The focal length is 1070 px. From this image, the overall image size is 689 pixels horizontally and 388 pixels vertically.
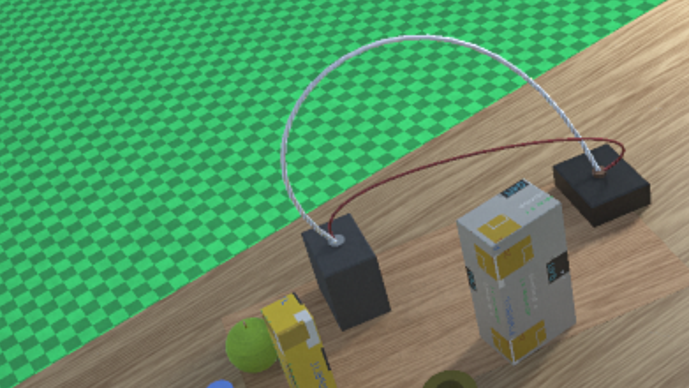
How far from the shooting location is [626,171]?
133.5cm

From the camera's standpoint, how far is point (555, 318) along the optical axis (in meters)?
1.187

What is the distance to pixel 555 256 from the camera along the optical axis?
3.732ft

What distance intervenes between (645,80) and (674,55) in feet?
0.229

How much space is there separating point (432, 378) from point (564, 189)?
1.111 ft

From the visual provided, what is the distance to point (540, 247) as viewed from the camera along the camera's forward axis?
1116 millimetres

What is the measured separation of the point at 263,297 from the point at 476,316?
29.5 cm

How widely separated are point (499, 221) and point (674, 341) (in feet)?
0.801

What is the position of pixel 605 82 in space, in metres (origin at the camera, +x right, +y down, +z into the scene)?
(0.376, -0.161, 1.549)

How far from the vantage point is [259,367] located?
1235mm

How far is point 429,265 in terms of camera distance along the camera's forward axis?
1.338m

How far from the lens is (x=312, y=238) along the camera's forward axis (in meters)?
1.279

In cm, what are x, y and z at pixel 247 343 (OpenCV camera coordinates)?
(-11.1, 17.1, 122.5)

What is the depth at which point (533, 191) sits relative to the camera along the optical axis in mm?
1125

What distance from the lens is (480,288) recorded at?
1.154 meters

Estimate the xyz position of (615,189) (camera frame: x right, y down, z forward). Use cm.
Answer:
(33.1, -0.5, 131.5)
